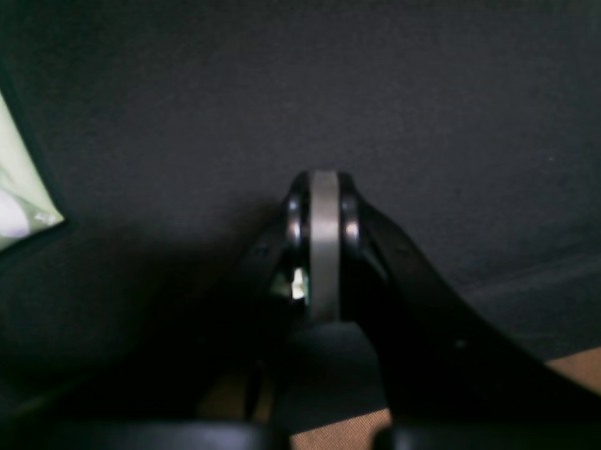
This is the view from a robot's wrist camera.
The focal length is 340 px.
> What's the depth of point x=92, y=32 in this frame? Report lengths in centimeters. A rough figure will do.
16 centimeters
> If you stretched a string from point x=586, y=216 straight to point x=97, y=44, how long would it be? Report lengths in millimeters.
257 millimeters
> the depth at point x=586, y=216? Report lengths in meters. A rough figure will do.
0.17 meters
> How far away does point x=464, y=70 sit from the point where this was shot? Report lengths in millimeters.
164 millimeters
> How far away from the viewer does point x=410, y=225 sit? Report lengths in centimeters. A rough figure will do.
17 centimeters
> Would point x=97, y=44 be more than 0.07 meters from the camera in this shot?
Yes
